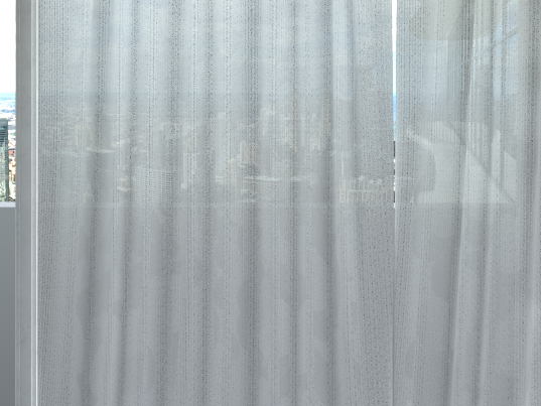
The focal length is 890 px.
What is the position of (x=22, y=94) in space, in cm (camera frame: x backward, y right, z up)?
(-279, -80, 35)

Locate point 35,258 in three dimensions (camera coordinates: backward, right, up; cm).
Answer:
(-285, -76, -18)

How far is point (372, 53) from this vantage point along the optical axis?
2801 millimetres

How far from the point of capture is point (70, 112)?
8.90 feet

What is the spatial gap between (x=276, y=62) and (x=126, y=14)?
0.50m

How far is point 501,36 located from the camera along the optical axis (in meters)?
2.89

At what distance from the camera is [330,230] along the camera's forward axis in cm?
278

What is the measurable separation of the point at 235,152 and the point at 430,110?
64 cm

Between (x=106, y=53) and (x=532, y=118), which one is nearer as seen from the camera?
(x=106, y=53)

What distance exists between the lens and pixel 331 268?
9.15 ft

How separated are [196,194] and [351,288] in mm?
571

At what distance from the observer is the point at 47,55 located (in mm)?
2676

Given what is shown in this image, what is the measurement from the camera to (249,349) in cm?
279

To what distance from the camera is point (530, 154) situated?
2.84m

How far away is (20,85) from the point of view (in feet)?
9.16

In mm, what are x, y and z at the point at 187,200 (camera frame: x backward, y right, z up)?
(-2787, -260, 7)

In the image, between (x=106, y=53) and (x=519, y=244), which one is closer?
(x=106, y=53)

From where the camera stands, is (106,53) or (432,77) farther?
(432,77)

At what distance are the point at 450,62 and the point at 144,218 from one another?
3.52 ft

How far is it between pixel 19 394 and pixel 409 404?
1.25m

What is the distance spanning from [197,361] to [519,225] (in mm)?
1090
